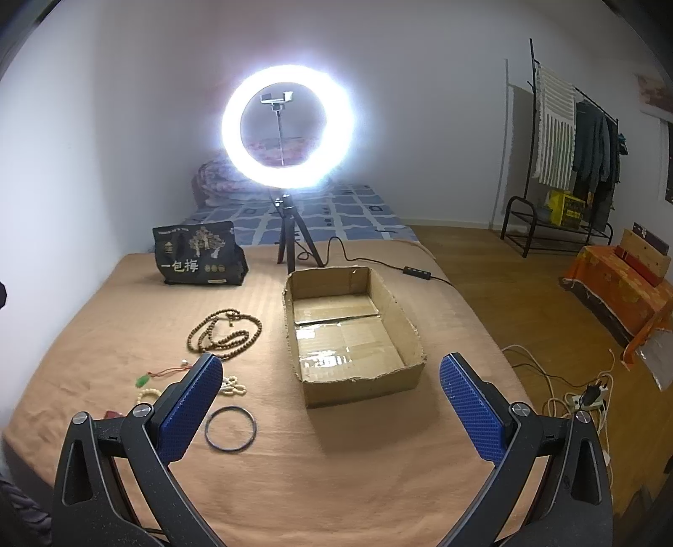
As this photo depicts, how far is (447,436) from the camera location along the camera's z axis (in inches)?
10.16

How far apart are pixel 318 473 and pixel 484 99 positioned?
224.5 cm

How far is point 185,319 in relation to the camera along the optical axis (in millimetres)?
452

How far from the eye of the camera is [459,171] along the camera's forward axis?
5.450ft

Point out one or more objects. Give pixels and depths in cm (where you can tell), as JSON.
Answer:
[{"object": "empty cardboard box", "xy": [349, 333], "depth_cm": 42.5}, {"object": "bangle", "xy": [230, 429]}, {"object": "clothes rack", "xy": [532, 126]}, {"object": "orange-covered bench", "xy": [623, 290]}, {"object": "cable", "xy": [416, 273]}]

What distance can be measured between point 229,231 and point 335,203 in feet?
2.60

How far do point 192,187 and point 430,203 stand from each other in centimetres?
160.8

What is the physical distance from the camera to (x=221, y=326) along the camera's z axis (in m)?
0.44

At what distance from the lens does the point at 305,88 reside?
39.3 centimetres

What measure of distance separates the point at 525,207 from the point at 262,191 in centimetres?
197.7

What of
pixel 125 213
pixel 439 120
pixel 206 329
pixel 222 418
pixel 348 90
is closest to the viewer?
pixel 222 418

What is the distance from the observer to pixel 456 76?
1.25m

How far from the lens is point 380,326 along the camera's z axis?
1.441 feet

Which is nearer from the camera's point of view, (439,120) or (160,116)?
(160,116)

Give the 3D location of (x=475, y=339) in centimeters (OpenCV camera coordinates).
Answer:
(26.2, 10.9, 41.0)

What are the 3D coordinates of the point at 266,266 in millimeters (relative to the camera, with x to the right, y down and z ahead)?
(-165, -31, 638)

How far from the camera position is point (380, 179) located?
1685 millimetres

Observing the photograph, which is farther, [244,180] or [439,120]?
[439,120]
